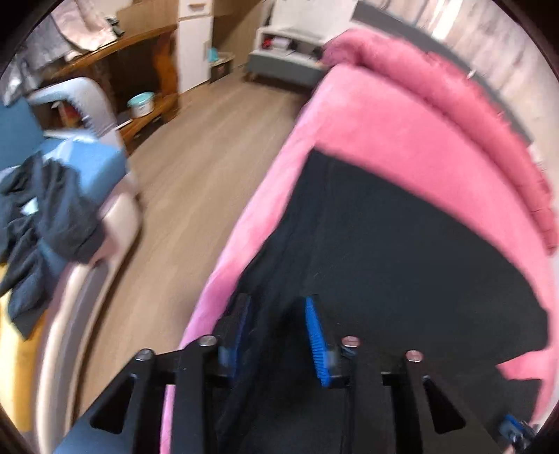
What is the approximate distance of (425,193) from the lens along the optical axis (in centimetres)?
23.4

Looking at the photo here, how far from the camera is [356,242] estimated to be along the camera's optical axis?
164mm

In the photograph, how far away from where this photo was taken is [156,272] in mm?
567

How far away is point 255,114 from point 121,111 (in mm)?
702

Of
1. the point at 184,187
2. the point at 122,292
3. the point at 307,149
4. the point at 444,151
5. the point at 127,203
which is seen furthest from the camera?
the point at 184,187

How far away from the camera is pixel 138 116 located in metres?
0.658

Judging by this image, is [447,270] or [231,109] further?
[231,109]

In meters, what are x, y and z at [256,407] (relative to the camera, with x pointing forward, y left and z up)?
(0.101, 0.013, -0.098)

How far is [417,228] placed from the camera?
16.5cm

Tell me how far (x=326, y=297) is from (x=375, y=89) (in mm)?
546

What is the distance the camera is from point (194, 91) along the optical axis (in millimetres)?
968

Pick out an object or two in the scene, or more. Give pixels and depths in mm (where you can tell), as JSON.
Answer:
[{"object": "rumpled pink blanket", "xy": [454, 91]}, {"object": "pink bed", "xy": [384, 140], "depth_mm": 275}]

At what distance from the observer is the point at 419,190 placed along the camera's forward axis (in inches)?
9.26

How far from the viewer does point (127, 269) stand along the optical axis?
21.57 inches

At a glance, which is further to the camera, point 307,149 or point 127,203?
point 127,203

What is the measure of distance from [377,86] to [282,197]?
1.710 feet

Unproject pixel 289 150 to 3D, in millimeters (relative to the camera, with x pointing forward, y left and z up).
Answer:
(248, -15, 114)

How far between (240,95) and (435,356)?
1.432 meters
